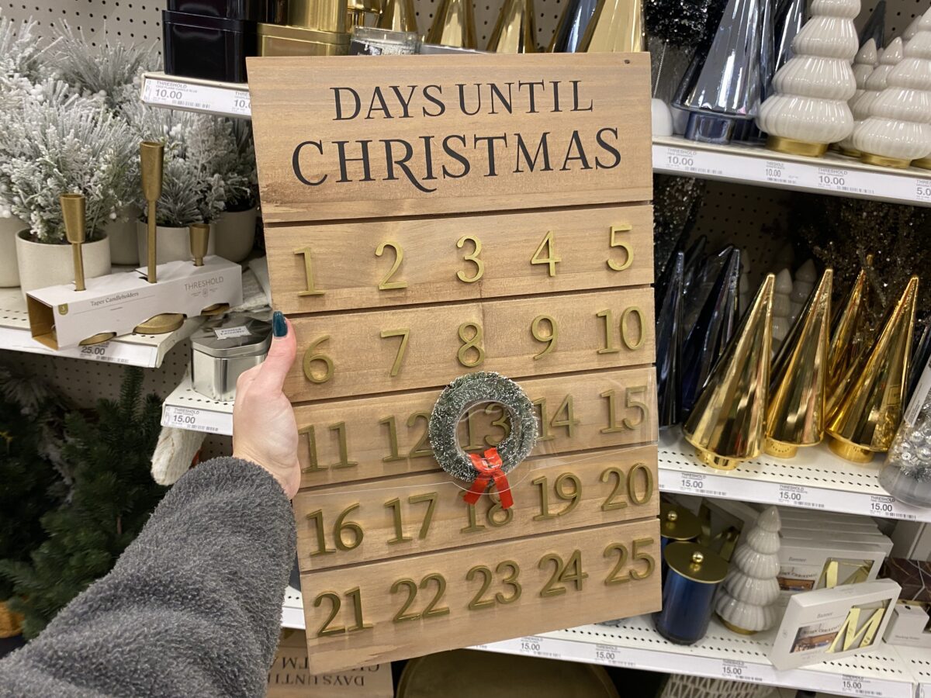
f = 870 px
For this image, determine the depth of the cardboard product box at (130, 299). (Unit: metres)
0.980 metres

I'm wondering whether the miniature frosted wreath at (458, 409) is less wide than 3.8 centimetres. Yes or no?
no

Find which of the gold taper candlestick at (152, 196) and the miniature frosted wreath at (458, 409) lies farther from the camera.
the gold taper candlestick

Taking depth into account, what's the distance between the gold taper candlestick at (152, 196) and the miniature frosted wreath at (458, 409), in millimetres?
462 millimetres

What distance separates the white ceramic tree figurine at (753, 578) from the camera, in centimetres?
113.8 centimetres

